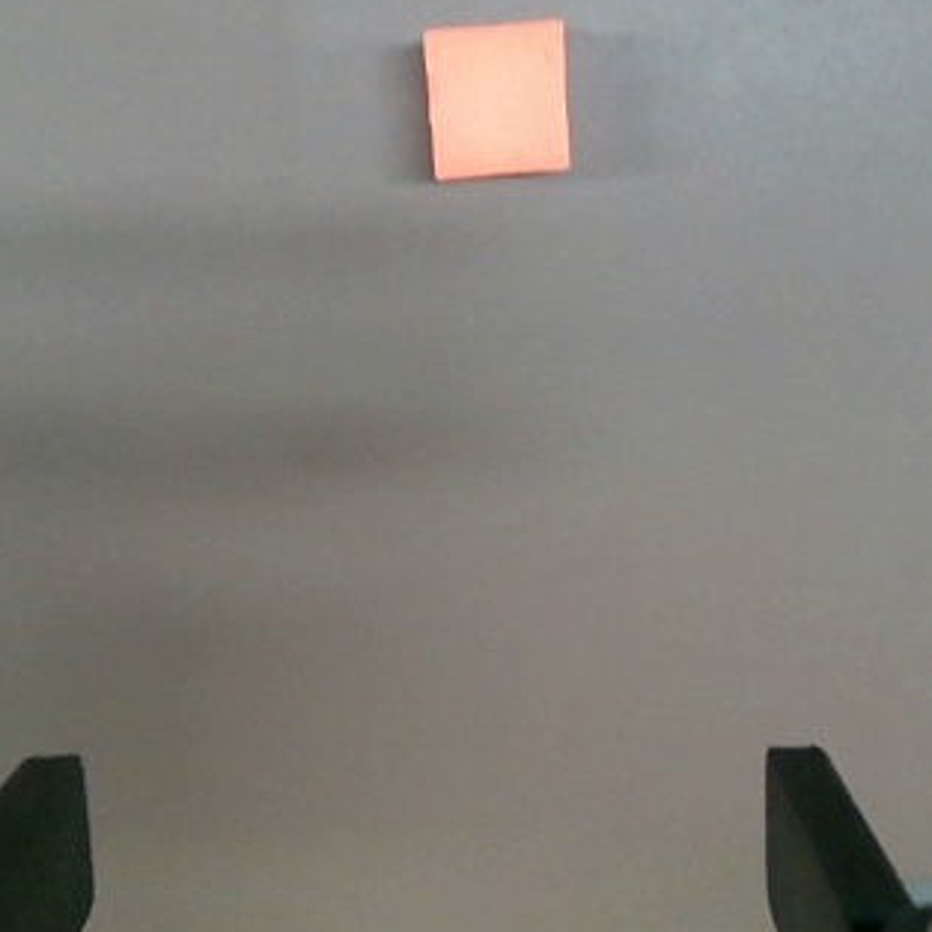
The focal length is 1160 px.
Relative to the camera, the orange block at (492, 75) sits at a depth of 0.488m.
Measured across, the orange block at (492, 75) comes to 0.057m.
